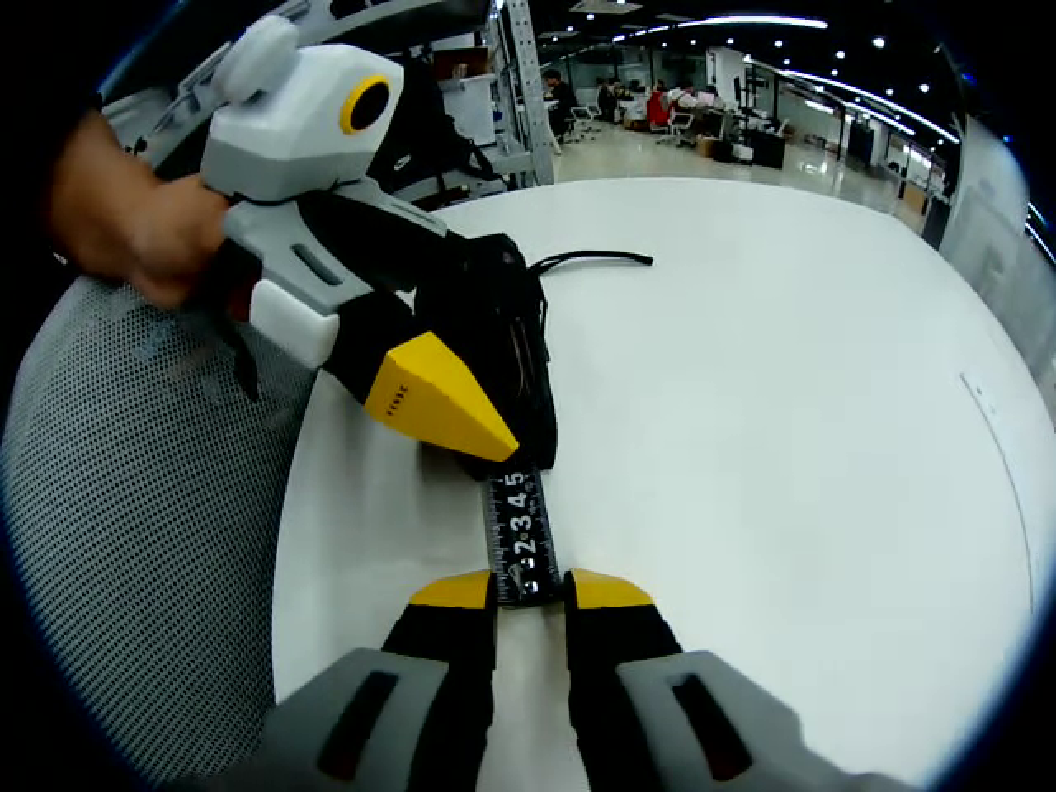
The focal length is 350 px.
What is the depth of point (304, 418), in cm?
19.9
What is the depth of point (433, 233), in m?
0.153
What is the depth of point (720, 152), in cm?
280.9
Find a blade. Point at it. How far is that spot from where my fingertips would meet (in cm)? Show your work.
Where the fingertips would meet: at (544, 566), depth ≈ 12.5 cm
Blade: at (520, 525), depth ≈ 12.6 cm
Ahead = object depth − fingertip depth = 12.6 − 12.5 = 0.1 cm
Right of the fingertips ≈ -0.9 cm
Down from the fingertips ≈ -1.7 cm
Straight-line distance = √(ahead² + right² + down²) = √(0.1² + (-0.9)² + (-1.7)²) = 1.9 cm
